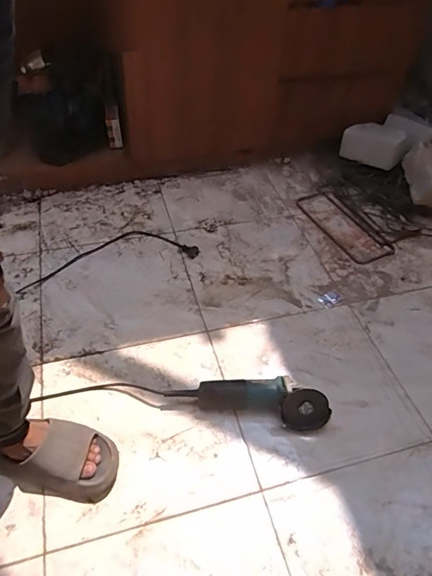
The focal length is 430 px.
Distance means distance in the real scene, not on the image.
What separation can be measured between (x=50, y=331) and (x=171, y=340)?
301 millimetres

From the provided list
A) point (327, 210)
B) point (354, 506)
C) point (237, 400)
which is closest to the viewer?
point (354, 506)

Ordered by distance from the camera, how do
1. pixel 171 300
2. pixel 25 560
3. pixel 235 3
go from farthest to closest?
pixel 235 3 → pixel 171 300 → pixel 25 560

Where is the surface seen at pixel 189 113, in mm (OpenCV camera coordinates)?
(-90, -592, 1471)

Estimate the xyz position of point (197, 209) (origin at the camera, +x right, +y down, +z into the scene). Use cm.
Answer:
(-6.1, -26.5, 146.9)

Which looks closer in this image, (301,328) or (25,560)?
(25,560)

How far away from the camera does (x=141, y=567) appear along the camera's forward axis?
743mm

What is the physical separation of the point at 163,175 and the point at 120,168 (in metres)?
0.155

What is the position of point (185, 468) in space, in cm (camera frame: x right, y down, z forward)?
(-6.0, 36.0, 86.4)

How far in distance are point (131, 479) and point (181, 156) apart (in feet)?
3.587

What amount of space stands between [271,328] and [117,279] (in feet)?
1.459

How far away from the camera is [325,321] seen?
1147 mm

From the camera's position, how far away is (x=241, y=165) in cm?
167.5

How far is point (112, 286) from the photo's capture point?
3.924 feet

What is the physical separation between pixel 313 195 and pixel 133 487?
1115 millimetres

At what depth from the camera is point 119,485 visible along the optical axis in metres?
0.833

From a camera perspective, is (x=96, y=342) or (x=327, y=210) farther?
(x=327, y=210)

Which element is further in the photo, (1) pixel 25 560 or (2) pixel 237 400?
(2) pixel 237 400

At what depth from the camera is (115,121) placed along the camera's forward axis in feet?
4.839

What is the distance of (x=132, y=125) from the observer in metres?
1.460

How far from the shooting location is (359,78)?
1457 mm

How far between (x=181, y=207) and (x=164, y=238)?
0.164 meters

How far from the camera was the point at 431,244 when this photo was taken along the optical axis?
1.388 metres
